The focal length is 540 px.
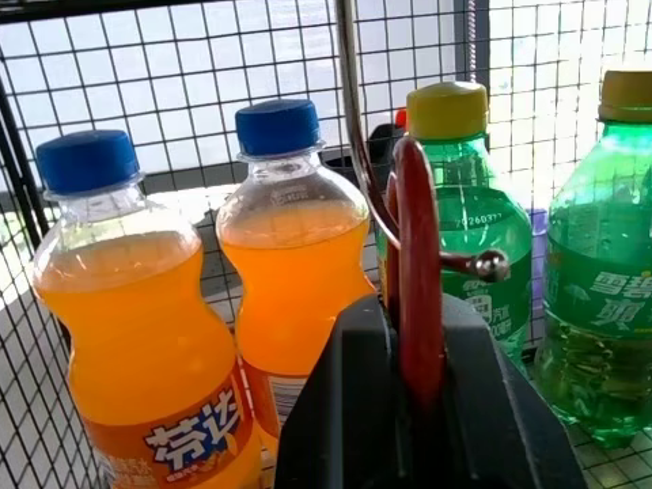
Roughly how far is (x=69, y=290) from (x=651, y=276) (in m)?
0.21

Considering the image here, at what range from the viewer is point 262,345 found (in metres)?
0.21

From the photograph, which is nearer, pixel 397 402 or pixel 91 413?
pixel 397 402

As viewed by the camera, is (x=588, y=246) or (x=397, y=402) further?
(x=588, y=246)

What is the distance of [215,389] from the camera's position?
0.21m

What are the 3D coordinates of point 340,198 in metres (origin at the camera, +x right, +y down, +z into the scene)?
(0.006, -0.017, 0.203)

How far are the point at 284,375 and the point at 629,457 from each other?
0.531ft

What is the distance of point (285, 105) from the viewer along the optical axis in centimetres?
20.5

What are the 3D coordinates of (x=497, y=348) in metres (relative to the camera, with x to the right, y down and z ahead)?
(0.023, 0.014, 0.069)

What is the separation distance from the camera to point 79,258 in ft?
0.61

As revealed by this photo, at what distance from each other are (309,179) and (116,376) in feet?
0.33

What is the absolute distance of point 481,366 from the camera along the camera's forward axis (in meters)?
0.07

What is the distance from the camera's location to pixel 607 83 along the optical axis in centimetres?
19.8

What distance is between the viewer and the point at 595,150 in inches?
8.28

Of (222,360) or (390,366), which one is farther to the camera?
(222,360)

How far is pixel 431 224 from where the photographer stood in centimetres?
6.3

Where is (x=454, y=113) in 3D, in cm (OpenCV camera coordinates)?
(4.9, -5.0, 20.5)

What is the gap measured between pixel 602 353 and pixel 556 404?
4.1cm

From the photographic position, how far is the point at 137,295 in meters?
0.19

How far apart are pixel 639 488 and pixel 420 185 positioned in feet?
0.73

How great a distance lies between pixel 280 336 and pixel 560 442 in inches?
6.07
